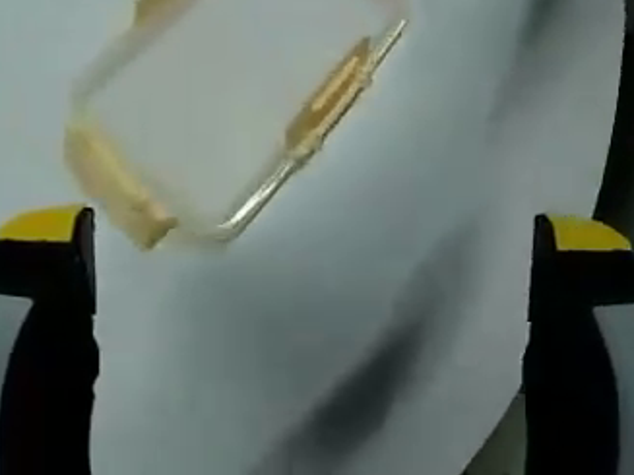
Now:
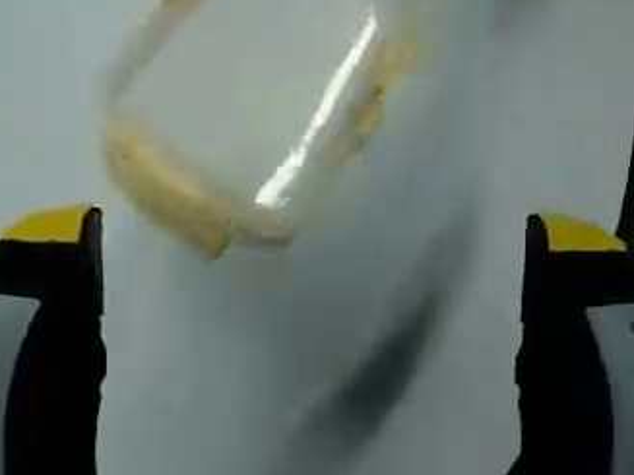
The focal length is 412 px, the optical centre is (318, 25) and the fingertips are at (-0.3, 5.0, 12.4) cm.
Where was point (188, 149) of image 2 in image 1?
[143, 152]
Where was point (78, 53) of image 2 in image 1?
[60, 56]
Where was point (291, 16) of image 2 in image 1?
[260, 44]
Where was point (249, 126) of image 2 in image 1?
[206, 143]
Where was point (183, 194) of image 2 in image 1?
[131, 190]
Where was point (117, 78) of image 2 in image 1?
[86, 84]
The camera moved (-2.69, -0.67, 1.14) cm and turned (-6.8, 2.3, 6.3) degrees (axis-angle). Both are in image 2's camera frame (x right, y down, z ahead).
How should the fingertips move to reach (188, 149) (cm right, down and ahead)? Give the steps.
Match in image 1: (143, 152)
Lens distortion: too large to triangulate
Estimated depth ≈ 16.7 cm
Right of the camera ≈ -5.7 cm
Down from the camera ≈ 5.4 cm
From the fingertips = (right, down, depth) − fingertips = (-5.7, 5.4, 16.7) − (-0.3, 5.0, 12.4) = (-5.4, 0.4, 4.3) cm
Between the fingers? no
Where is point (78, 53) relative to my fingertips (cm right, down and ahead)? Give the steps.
Match in image 1: (60, 56)
Lens distortion: too large to triangulate
Estimated depth ≈ 18.0 cm
Right of the camera ≈ -12.0 cm
Down from the camera ≈ 1.4 cm
From the fingertips = (right, down, depth) − fingertips = (-12.0, 1.4, 18.0) − (-0.3, 5.0, 12.4) = (-11.7, -3.6, 5.6) cm
Between the fingers? no
